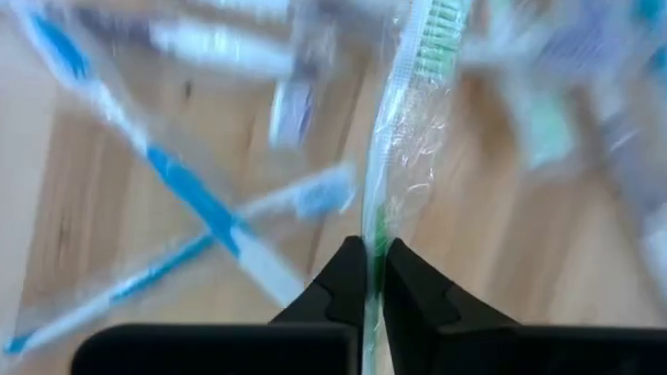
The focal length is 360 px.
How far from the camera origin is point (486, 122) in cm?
16.9

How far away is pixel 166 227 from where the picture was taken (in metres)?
0.171

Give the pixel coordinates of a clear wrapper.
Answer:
(410, 91)

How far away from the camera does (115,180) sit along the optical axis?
0.168m

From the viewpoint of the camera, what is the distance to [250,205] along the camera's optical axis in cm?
17.0

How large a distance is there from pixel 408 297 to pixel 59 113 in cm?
17.8

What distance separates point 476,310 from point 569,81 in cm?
15.2

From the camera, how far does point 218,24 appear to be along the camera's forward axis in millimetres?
161

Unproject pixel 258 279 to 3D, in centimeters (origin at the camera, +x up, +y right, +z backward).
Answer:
(-4.5, -3.7, -17.5)

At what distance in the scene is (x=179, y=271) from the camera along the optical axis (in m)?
0.173

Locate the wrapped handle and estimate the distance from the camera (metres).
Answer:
(374,229), 0.101 metres

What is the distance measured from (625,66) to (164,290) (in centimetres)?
24.3

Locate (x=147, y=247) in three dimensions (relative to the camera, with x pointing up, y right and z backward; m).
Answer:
(-0.029, -0.089, -0.172)

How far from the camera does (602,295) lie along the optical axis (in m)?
0.180

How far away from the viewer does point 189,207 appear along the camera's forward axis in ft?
0.558

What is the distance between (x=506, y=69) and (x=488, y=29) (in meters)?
0.020
